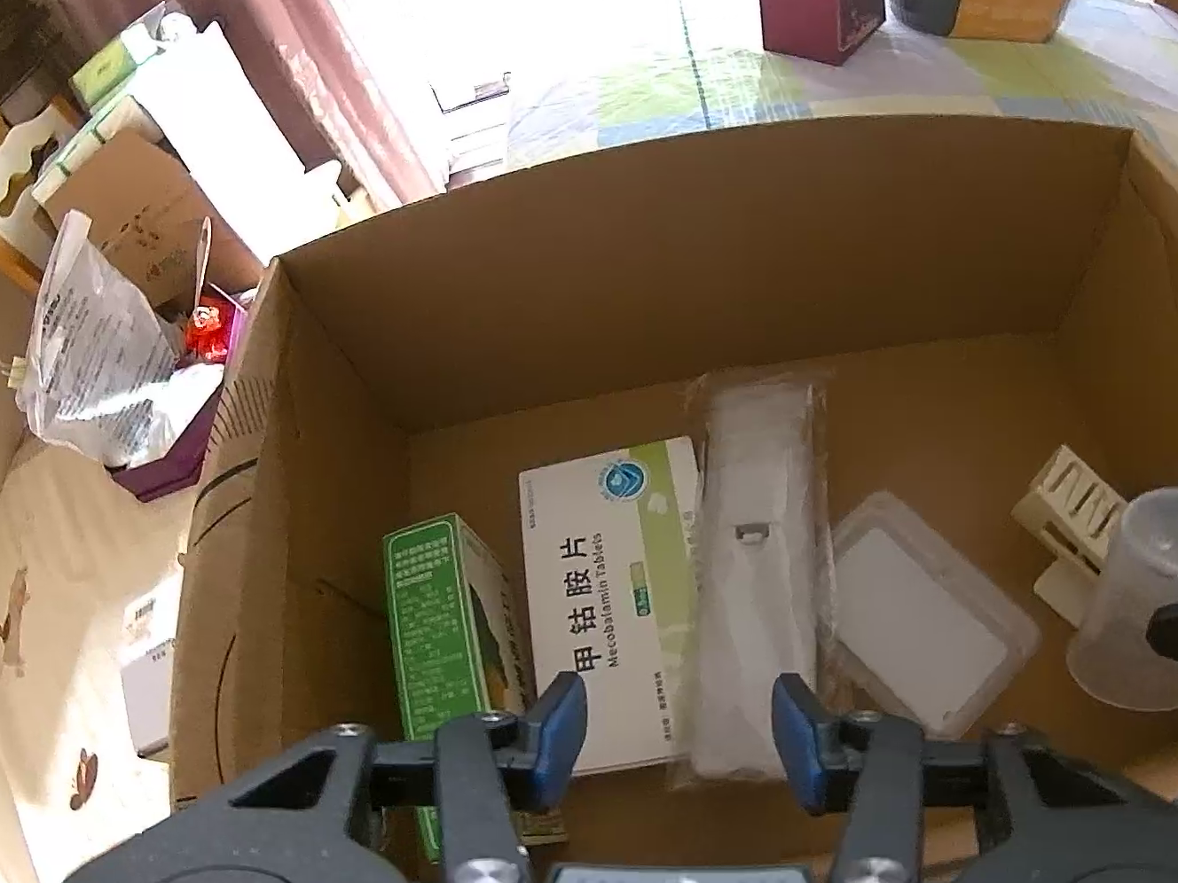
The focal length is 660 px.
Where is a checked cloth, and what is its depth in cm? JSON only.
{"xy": [1005, 77], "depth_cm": 38.6}
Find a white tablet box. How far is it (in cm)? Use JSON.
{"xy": [606, 572], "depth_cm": 23.7}
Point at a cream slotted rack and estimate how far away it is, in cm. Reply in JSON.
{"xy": [1063, 502], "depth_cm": 20.7}
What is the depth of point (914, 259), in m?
0.238
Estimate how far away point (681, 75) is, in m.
0.410
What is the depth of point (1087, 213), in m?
0.212
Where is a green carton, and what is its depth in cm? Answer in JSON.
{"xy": [433, 617], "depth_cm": 20.4}
